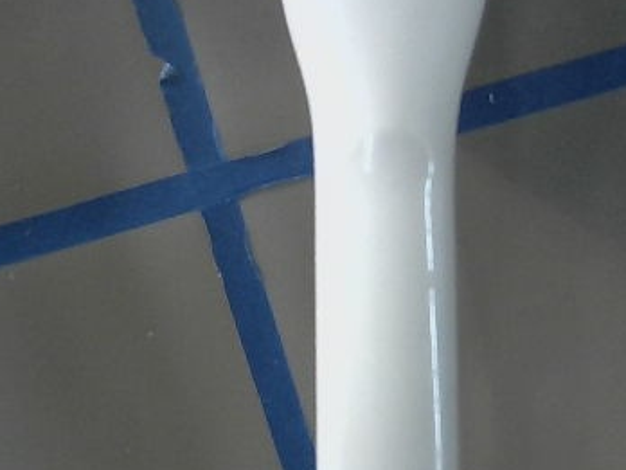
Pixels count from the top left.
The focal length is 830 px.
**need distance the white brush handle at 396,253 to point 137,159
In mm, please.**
91 millimetres.

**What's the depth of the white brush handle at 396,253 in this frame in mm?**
131 millimetres.

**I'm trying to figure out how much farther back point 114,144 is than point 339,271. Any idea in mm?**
64 millimetres.

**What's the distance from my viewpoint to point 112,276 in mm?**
208 millimetres.

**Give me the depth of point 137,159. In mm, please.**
200 millimetres.

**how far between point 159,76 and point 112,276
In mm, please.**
51 millimetres.

